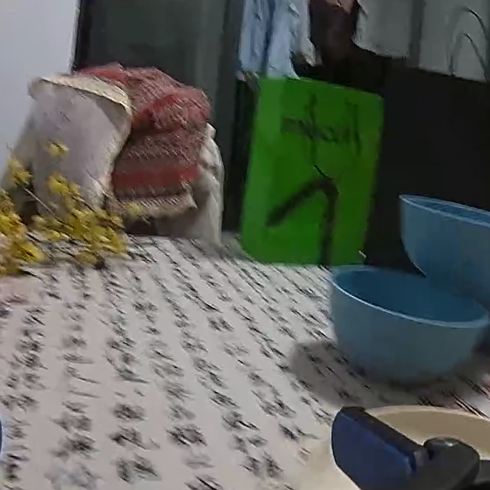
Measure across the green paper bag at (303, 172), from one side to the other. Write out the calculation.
True size ≈ 19.8 cm
Edges: (248, 165), (374, 182)
Size in pixels = √((374 - 248)² + (182 - 165)²) = 127 px
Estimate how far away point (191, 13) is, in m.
2.058
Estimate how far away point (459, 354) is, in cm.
37.4
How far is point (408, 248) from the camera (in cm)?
46.0
